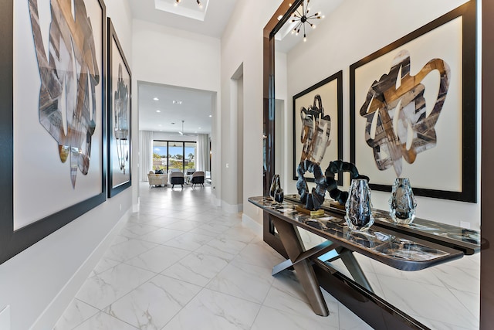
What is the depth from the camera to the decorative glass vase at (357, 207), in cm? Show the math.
Opposite edges: (354, 179), (361, 230)
Physical span across the view ≈ 31.3 cm
Span in the image = √((361 − 354)² + (230 − 179)²) = 51 px
Focal length ≈ 210 px
Depth = focal length × physical span ÷ span in the image = 210 × 31.3 ÷ 51 = 128.9 cm
